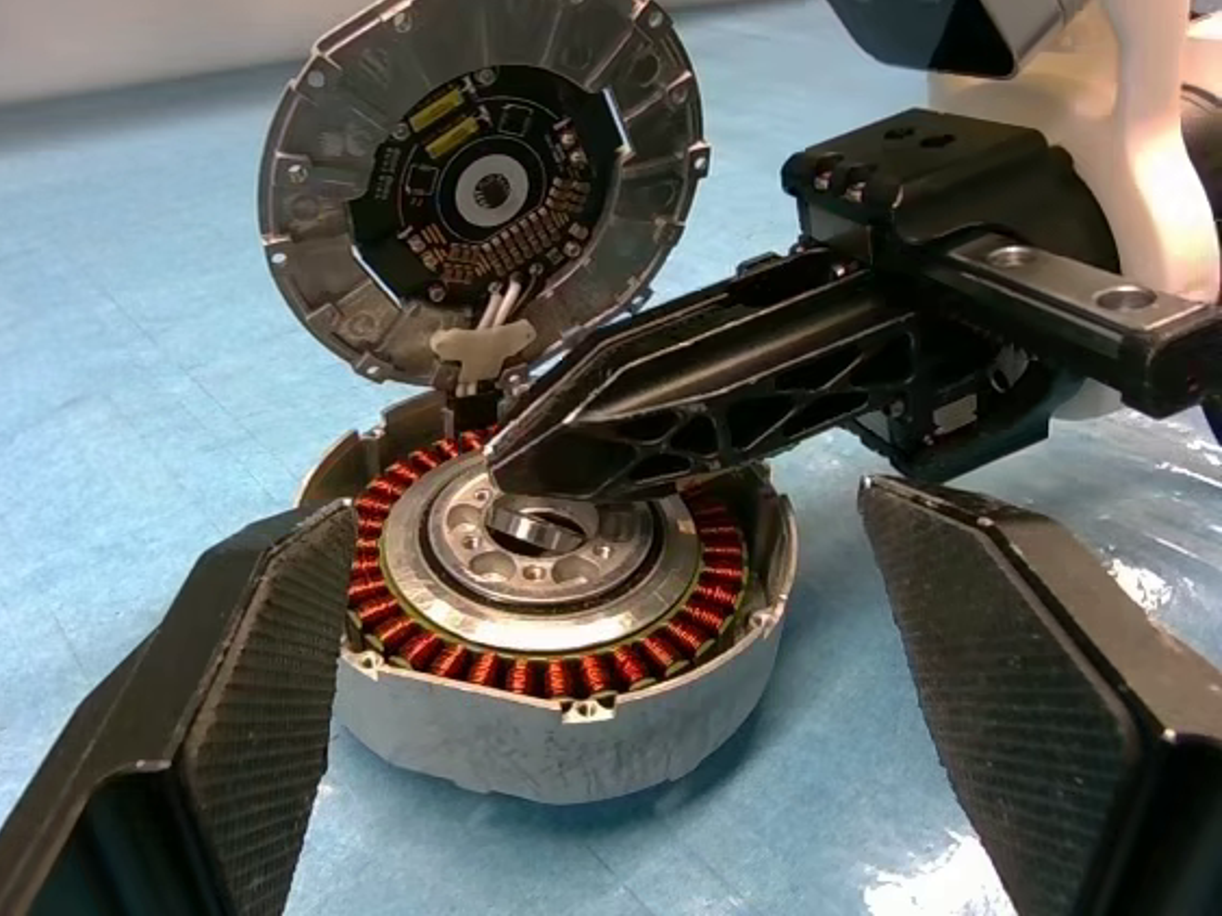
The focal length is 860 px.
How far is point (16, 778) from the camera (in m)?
0.148
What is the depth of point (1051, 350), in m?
0.112
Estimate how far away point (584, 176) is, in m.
0.170
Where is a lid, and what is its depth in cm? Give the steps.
Position in the image: (487, 157)
Endpoints: (278, 285), (683, 50)
Size in pixels = √((683 - 278)² + (285 - 50)²) = 468 px
Actual size ≈ 8.6 cm
Depth = focal length · actual size / size in pixels = 860 · 8.6 / 468 = 15.8 cm
